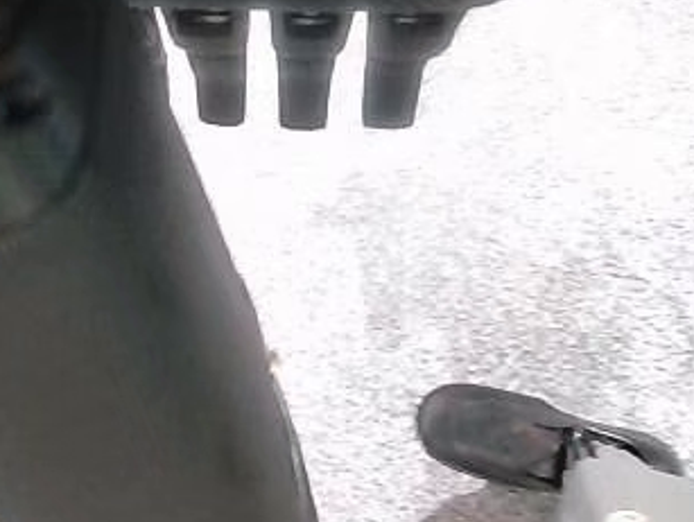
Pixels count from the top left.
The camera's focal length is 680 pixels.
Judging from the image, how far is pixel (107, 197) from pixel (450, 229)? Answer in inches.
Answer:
Approximately 22.1 inches.
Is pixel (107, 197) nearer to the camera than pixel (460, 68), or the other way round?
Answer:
Pixel (107, 197).
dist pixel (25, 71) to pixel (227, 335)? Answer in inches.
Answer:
Approximately 1.6 inches.
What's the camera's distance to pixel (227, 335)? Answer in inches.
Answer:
Approximately 3.2 inches.
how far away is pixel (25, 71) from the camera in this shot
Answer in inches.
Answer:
Approximately 2.0 inches.
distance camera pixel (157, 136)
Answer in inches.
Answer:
Approximately 2.6 inches.
